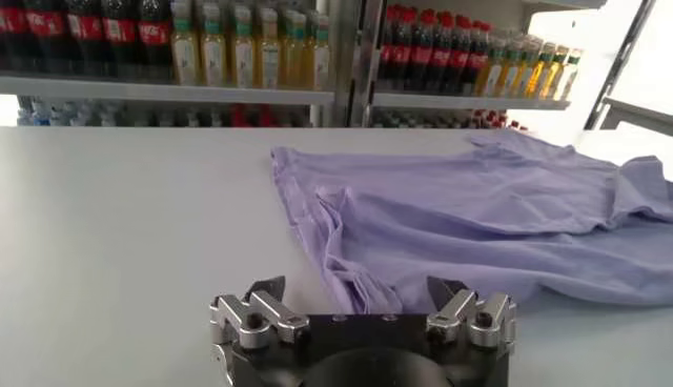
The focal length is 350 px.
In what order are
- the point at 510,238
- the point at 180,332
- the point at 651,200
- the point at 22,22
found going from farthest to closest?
the point at 22,22 > the point at 651,200 > the point at 510,238 > the point at 180,332

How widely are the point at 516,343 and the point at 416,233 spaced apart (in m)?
0.105

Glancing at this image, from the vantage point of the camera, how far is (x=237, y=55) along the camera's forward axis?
0.911 m

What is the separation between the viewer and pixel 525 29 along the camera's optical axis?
1.545m

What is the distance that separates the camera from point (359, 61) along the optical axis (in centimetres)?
92.5

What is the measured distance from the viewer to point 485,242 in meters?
0.310

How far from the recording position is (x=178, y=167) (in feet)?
1.198

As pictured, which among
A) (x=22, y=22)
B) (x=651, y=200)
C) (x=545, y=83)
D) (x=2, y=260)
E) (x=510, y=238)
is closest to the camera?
(x=2, y=260)

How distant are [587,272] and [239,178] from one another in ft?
1.084

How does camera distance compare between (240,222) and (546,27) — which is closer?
(240,222)

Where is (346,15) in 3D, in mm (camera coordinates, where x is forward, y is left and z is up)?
(941, -27, 500)

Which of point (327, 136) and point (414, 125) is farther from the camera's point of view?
point (414, 125)

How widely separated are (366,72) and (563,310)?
0.807 m

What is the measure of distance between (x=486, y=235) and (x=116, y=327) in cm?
28.9

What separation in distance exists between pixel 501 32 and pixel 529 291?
139.9cm

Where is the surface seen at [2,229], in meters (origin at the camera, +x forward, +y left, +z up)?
(0.252, 0.245, -0.022)

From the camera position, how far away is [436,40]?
3.548 ft

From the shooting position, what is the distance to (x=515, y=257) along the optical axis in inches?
11.13

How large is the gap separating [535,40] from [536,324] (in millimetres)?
1427

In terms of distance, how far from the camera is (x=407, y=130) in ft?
1.877

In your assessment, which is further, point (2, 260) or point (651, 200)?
point (651, 200)

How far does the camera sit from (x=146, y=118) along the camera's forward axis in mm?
1065

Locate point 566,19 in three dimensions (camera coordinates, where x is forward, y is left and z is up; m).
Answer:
(1.405, -0.939, 0.733)
